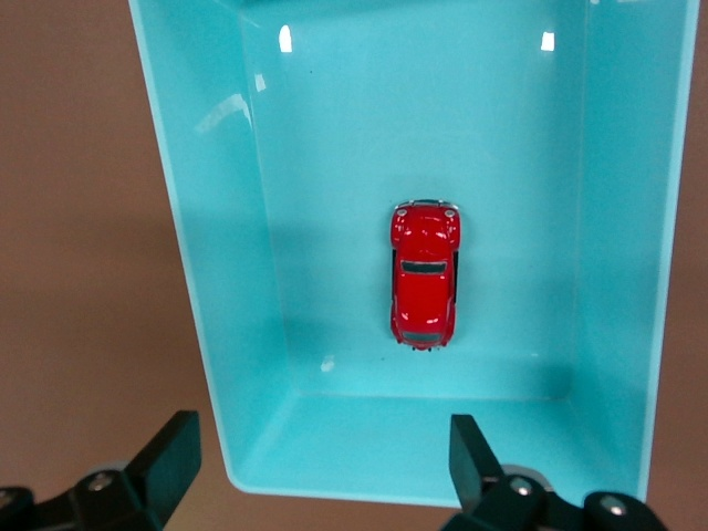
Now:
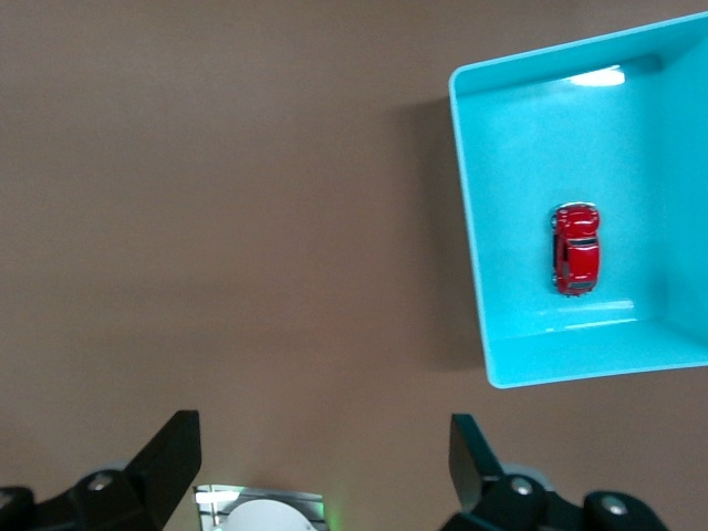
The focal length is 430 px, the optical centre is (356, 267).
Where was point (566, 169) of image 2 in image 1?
[419, 143]
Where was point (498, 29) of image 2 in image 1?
out of view
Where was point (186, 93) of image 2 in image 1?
out of view
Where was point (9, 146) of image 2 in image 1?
out of view
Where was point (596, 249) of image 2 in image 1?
[446, 282]
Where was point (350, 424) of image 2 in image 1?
hidden
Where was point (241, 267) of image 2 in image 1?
out of view
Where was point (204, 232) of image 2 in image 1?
out of view
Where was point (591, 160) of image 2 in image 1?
[460, 131]
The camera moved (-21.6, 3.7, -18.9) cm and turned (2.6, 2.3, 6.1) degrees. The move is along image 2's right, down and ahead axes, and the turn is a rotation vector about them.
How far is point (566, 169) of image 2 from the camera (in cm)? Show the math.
Match in image 1: (419, 143)
Lens distortion: small
Without the rotation = (419, 143) rotated by (-2.6, -2.3, -6.1) degrees = (389, 159)
Shift in x = 389 - 566 = -177 px
Pixels from centre = 389 - 356 = 33 px
Depth = (focal length · move right - pixels from centre · move ahead) / shift = (430 · (-21.6) - 33 · (-18.9)) / (-177) = (-9288 - (-623.7)) / (-177) = -8664.3 / (-177) = 49.0 cm
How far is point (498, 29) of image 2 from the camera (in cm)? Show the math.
Match in image 1: out of view, so can't triangulate
Estimated depth ≈ 45.8 cm
